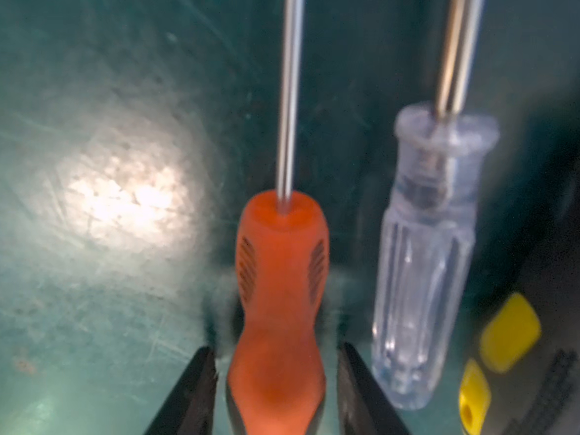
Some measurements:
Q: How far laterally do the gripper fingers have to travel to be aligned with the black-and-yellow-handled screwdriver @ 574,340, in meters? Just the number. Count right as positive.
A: 0.059
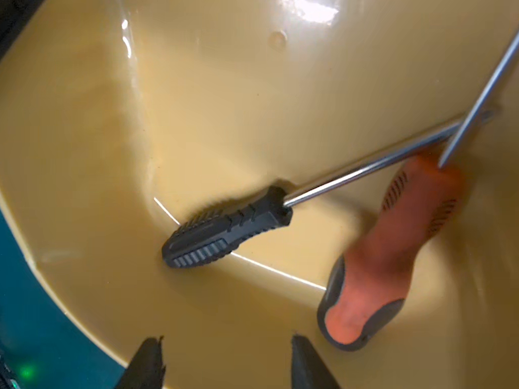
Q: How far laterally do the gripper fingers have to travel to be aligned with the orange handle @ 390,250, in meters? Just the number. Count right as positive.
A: 0.059
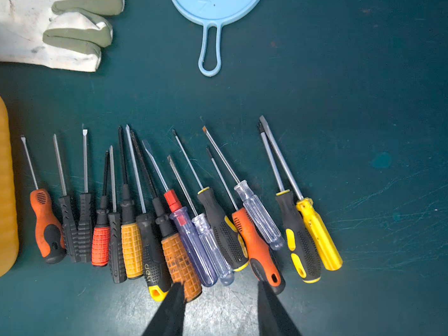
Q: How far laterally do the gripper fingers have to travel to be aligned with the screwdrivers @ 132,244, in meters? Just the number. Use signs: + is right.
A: -0.090
